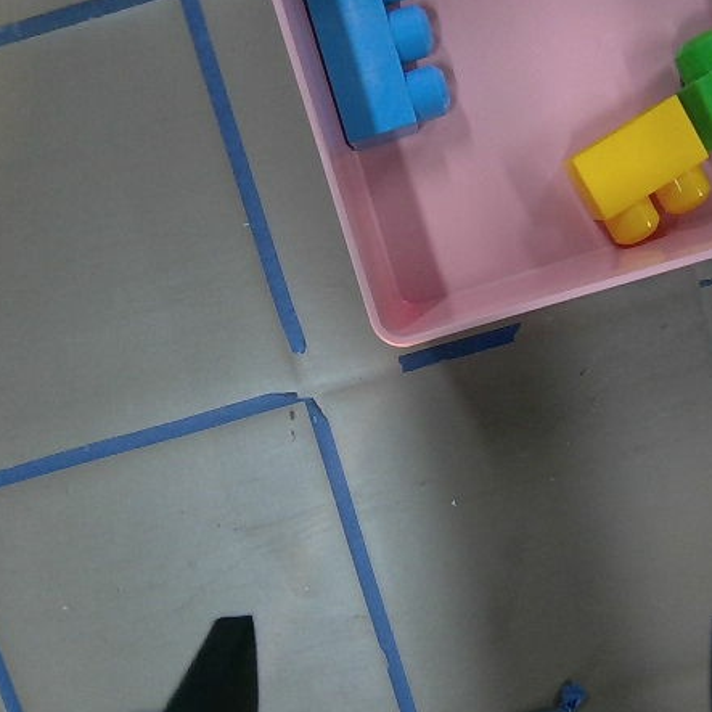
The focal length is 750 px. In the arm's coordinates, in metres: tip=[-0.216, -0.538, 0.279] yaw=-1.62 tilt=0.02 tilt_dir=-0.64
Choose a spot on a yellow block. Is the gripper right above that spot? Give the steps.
Yellow block: at (656, 151)
Where the gripper would land: (448, 406)
Gap right in the image ≈ 0.111 m
Gap up in the image ≈ 0.141 m
Image right, in the arm's axes = (cos(yaw), sin(yaw)) = (cos(-1.62), sin(-1.62)) = (-0.049, -0.999)
Image up, in the arm's axes = (-sin(yaw), cos(yaw)) = (0.999, -0.049)
Move = gap right × image right + gap up × image up = 0.111 × (-0.049, -0.999) + 0.141 × (0.999, -0.049) = (0.135, -0.118) m
Goal = tip + move = (-0.216, -0.538) + (0.135, -0.118) = (-0.081, -0.656) m
Distance to move = √(0.135² + (-0.118)²) = 0.179 m
Lined up (within 0.02 m)? 0.179 ≥ 0.02, so no
